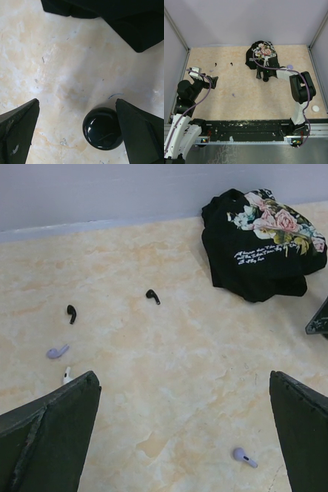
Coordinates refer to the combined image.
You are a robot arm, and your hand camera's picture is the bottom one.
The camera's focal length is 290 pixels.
- what sideways move puts the gripper in line with the lavender earbud at pixel (57, 351)? Report lengths in inches. Number only. Positive means right.
= -7.5
- Work out how far the gripper fingertips are from the black floral cloth at pixel (261, 241). Report lengths in inches. Number only.
= 17.6
- How far is the lavender earbud at pixel (57, 351) from where the picture was taken? Report lengths in inches. Number only.
= 17.0
